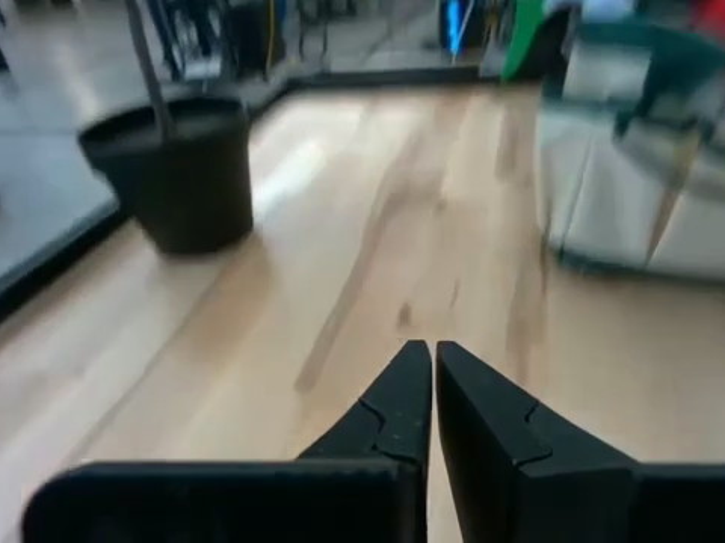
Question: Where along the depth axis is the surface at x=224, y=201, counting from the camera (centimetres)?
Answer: Around 39.4 centimetres.

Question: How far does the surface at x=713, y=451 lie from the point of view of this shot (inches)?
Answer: Roughly 8.9 inches.

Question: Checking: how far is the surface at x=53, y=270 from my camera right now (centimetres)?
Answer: The camera is 43.8 centimetres from the surface at x=53, y=270.

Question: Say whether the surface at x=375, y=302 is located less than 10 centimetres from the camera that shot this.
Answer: No.

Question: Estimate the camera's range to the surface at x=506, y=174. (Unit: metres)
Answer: Approximately 0.493 metres.

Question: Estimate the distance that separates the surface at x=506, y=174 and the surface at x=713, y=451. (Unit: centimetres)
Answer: Best guess: 32.8 centimetres.

